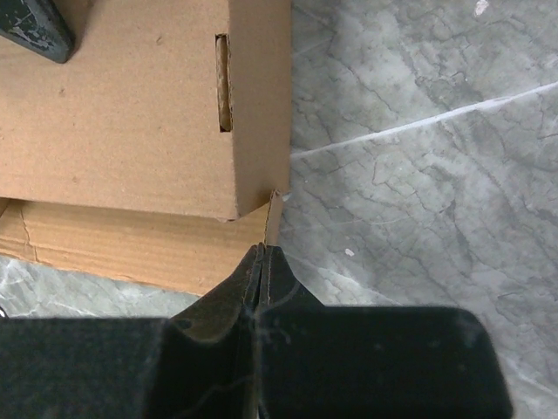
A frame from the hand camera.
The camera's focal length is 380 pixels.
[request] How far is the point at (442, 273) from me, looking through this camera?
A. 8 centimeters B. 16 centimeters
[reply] B.
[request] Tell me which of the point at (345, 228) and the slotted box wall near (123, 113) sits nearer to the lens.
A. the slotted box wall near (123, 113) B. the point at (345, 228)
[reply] A.
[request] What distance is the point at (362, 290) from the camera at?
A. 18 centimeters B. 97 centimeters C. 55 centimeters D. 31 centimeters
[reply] A.
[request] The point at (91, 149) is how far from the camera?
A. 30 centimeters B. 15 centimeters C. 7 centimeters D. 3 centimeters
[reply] B.
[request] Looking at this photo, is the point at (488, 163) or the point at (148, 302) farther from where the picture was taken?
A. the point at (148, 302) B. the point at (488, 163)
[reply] A.
